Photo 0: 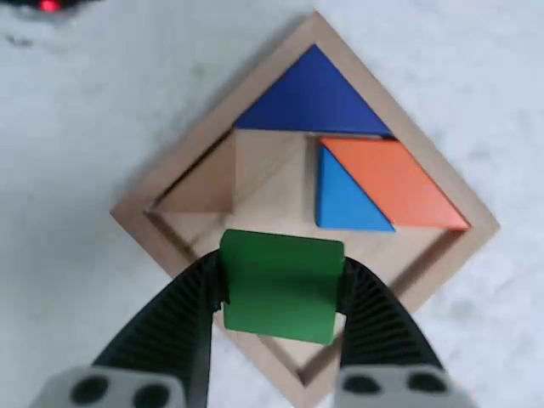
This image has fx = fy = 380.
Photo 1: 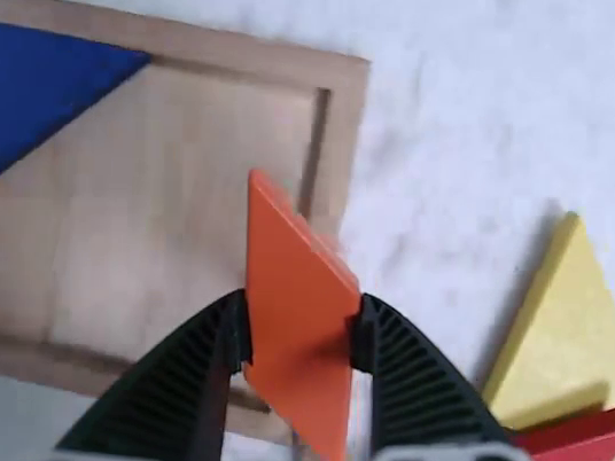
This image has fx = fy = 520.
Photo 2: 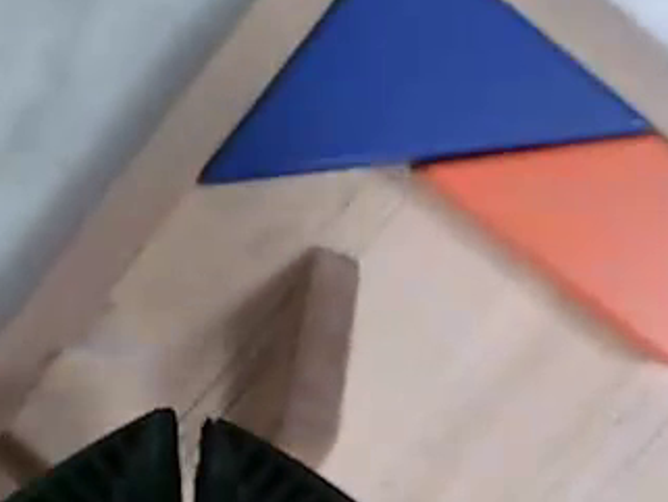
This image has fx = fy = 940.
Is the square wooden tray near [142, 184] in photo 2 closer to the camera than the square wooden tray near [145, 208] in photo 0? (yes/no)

Yes.

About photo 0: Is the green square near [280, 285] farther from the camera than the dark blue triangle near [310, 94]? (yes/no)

No.

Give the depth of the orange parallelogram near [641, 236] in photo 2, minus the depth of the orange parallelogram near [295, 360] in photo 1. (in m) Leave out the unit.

0.026

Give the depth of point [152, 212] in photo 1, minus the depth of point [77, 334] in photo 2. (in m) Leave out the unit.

0.022

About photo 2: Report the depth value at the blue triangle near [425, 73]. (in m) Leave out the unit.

0.155

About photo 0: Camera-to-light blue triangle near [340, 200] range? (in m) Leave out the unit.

0.176

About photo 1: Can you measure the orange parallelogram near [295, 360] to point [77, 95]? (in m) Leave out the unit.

0.107

